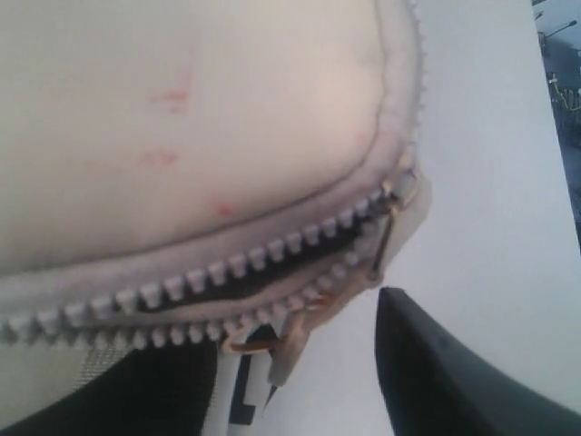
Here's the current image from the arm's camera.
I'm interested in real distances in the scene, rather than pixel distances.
Pixel [261, 184] and pixel [526, 218] sit about 33.5cm from each other.
Pixel [469, 75] and pixel [565, 238] sit about 17.2cm from each other.
Pixel [160, 157] and pixel [483, 406] sit about 6.1cm from each other.
The z-distance from the camera to pixel [160, 157] is 6.8cm.
Depth-wise, of pixel [261, 184] and pixel [526, 218], the nearer is pixel [261, 184].
The distance from the camera to pixel [469, 388] is 7.3cm.
Comparing pixel [565, 238] with pixel [483, 406], the object at greater depth is pixel [565, 238].
